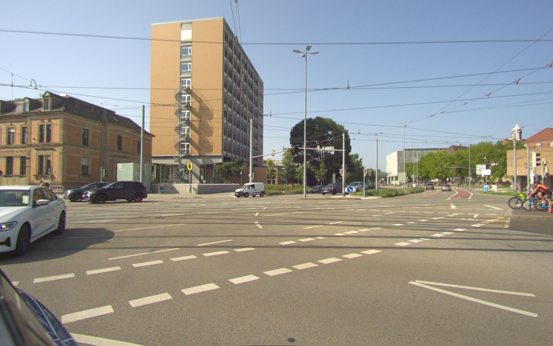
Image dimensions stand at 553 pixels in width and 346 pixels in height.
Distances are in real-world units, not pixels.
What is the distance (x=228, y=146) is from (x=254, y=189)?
34.3 m

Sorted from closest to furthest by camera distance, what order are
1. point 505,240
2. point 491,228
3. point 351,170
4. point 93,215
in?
point 505,240 → point 491,228 → point 93,215 → point 351,170

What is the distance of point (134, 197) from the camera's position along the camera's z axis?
23.0m

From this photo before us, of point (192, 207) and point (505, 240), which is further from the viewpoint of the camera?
point (192, 207)

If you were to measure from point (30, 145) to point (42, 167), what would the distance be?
10.9 ft

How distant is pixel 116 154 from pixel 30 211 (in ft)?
149

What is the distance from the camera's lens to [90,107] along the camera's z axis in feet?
154

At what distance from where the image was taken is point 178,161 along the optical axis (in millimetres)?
66181

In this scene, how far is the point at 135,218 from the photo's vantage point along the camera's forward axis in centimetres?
1318

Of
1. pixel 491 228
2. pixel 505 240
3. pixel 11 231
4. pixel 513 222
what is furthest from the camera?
pixel 513 222

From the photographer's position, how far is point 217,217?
13.6 m

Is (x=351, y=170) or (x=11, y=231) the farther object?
(x=351, y=170)

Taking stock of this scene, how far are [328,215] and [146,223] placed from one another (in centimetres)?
847

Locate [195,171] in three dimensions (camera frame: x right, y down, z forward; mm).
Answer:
(-17350, -139, 65344)

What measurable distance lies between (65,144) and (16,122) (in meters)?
9.54

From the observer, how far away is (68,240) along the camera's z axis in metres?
8.23

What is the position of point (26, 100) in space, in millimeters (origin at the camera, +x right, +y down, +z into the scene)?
(-35319, -9941, 41267)

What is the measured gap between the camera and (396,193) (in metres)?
37.9

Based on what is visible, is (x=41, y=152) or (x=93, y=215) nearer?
(x=93, y=215)

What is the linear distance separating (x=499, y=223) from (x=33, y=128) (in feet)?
169

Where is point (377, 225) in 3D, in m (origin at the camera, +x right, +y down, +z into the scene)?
(4.14, 2.02, 11.28)

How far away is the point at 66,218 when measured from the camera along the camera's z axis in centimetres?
926

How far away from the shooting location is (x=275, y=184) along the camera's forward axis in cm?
6706
